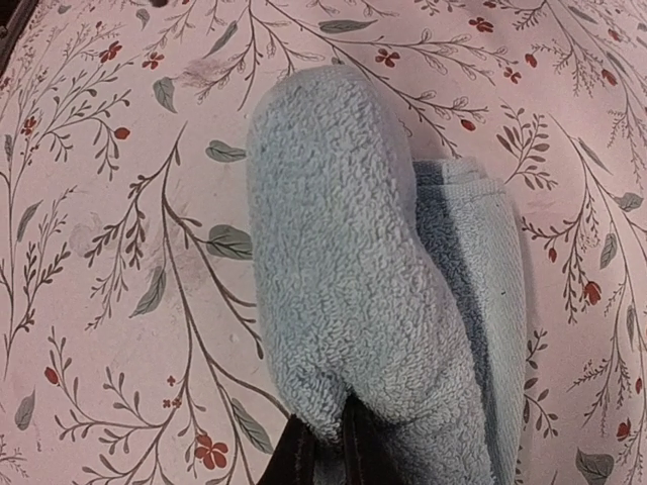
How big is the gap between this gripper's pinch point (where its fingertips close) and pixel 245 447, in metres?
0.051

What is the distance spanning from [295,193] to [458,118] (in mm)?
113

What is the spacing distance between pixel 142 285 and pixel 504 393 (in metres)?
0.150

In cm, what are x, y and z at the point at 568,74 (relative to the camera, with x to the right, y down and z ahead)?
(15.9, -10.8, 16.8)

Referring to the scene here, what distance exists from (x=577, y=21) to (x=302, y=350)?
0.309 metres

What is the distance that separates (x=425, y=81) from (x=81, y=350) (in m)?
0.218

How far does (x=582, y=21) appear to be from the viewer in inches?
7.34

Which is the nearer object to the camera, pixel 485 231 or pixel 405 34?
pixel 485 231

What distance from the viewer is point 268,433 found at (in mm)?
120

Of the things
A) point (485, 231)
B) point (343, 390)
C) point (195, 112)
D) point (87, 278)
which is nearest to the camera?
point (343, 390)

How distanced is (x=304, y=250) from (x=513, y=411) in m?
0.090

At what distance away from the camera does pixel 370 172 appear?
0.276 ft

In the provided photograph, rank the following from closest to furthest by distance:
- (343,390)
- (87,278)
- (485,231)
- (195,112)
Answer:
(343,390), (485,231), (87,278), (195,112)

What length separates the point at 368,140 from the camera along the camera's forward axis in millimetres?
86

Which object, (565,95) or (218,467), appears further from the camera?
(565,95)

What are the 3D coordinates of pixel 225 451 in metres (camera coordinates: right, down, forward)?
(-0.040, 0.085, 0.118)

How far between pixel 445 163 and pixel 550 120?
0.092 metres

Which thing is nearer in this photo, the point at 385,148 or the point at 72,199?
the point at 385,148

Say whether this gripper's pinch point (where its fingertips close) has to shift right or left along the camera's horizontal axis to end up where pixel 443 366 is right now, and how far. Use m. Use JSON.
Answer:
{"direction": "right", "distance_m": 0.029}

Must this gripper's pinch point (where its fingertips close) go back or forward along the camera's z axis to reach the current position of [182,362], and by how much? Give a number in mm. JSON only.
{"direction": "forward", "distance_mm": 35}

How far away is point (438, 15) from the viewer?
0.591 feet

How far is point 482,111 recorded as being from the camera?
0.158 metres

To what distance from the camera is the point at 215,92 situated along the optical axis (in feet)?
0.540

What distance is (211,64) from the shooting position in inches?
6.73

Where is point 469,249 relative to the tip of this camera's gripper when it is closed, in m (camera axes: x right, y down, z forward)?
(0.049, -0.049, 0.019)

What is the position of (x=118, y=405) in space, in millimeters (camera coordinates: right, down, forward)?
(-92, 74, 122)

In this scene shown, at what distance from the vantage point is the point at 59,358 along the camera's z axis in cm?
12.8
